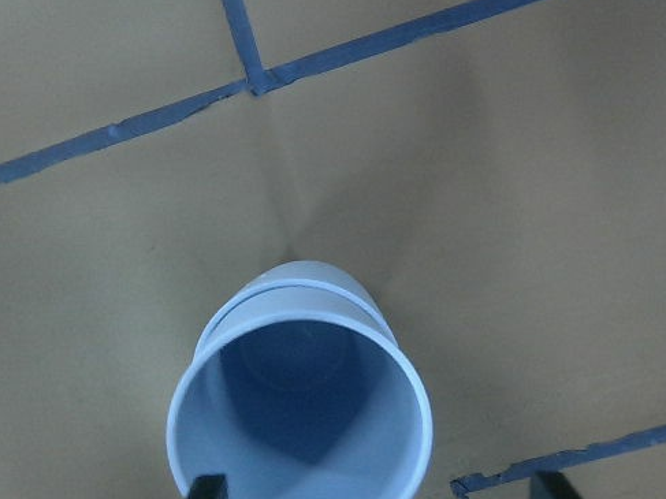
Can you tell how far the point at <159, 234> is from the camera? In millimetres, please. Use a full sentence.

The camera sees the point at <159, 234> at a depth of 332 mm.

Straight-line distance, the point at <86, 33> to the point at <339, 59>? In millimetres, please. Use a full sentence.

The vector from the point at <86, 33> to the point at <339, 59> has a length of 127 mm.

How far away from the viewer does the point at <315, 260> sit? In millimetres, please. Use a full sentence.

The range from the camera to the point at <315, 260> is 329 mm.

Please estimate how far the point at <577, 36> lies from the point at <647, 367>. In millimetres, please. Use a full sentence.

The vector from the point at <577, 36> to the point at <647, 367> has a length of 172 mm.

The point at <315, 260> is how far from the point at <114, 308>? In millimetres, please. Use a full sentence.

distance from the point at <114, 308> to the point at <315, 260> is roughly 113 mm

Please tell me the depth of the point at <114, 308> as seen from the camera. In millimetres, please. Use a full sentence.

The estimated depth of the point at <114, 308> from the camera is 341 mm.

